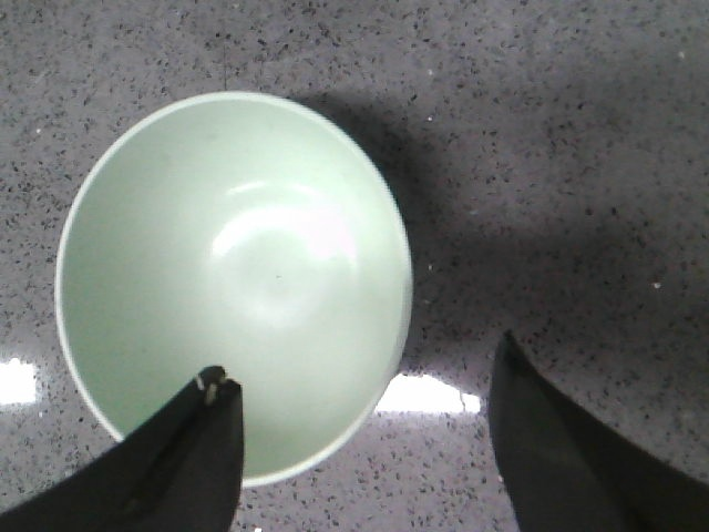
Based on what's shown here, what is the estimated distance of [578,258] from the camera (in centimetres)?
20.8

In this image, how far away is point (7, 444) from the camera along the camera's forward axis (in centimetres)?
26.8

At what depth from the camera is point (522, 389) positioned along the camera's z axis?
0.317ft

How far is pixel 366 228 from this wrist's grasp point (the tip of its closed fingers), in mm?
104

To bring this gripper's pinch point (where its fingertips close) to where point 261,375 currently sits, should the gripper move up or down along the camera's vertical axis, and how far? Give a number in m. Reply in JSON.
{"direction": "down", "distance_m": 0.021}

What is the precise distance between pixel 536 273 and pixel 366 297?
68mm

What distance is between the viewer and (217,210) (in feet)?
0.791

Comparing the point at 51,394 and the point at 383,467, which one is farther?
the point at 51,394

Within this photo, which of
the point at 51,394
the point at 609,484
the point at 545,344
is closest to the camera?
the point at 609,484

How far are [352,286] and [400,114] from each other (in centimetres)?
7.5

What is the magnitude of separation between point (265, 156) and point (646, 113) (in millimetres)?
147

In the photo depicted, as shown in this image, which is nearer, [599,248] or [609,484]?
[609,484]

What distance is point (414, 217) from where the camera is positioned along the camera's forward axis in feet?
0.739

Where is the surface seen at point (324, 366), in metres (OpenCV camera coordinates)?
(-0.014, 0.046, 0.224)

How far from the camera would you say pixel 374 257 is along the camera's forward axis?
8.28 inches

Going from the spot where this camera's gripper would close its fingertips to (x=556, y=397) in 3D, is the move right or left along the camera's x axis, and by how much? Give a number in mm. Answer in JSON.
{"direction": "right", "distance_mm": 33}

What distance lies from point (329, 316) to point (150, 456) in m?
0.152

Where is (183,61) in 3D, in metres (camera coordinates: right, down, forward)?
(-0.082, -0.090, 0.255)

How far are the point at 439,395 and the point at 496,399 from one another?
112mm

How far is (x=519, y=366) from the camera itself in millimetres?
107

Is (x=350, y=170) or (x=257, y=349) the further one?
(x=257, y=349)

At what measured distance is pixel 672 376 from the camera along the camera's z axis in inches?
7.82

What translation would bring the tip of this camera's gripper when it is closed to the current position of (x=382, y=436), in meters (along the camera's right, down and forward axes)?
(0.009, 0.043, 0.107)

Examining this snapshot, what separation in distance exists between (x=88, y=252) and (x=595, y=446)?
0.191m

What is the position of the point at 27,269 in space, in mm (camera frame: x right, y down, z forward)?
(-163, 8, 270)

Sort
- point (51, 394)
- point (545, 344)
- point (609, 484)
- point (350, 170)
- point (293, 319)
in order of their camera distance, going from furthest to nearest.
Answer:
1. point (51, 394)
2. point (293, 319)
3. point (545, 344)
4. point (350, 170)
5. point (609, 484)

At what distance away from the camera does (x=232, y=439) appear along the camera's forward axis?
4.37 inches
